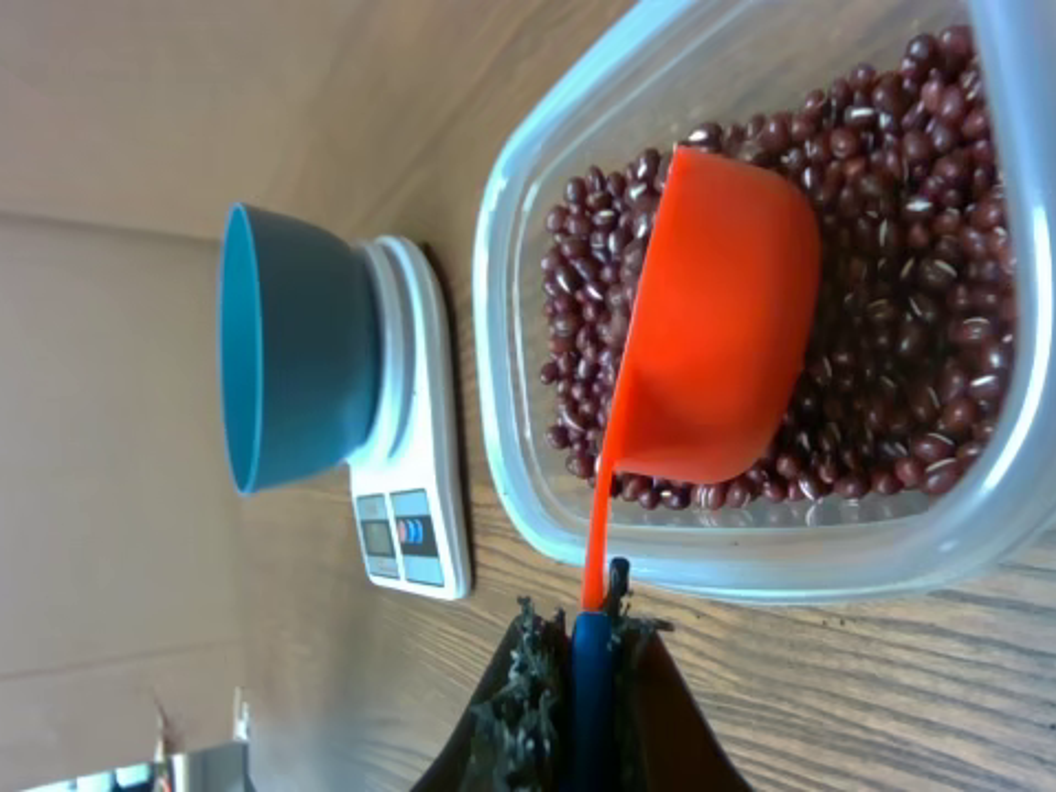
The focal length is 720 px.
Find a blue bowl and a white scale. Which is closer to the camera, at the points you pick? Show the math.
Blue bowl: at (295, 282), depth ≈ 35.8 cm
White scale: at (403, 465), depth ≈ 41.6 cm
Compare the depths: 35.8 < 41.6
Answer: blue bowl
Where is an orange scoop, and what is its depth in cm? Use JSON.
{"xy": [727, 289], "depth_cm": 12.0}
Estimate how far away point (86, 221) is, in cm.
93.8
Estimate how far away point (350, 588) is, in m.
0.590
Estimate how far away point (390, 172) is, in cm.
50.9
